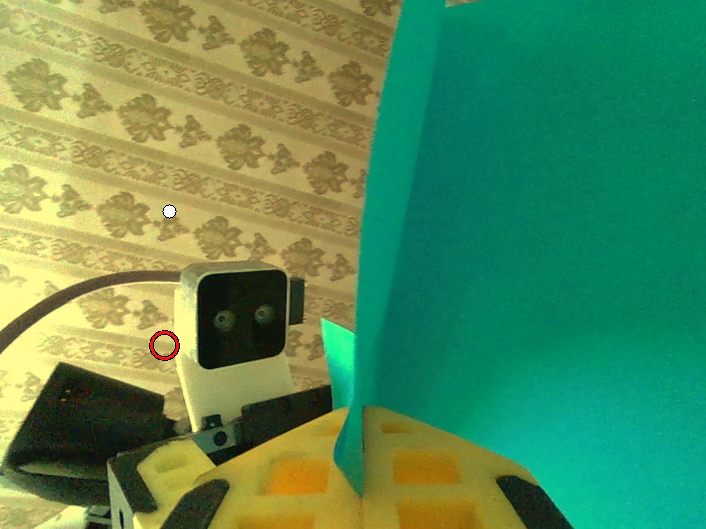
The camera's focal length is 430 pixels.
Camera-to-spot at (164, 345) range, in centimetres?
approx. 66 cm
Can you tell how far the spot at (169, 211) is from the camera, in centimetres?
approx. 64 cm
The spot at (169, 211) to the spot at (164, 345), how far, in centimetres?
approx. 21 cm
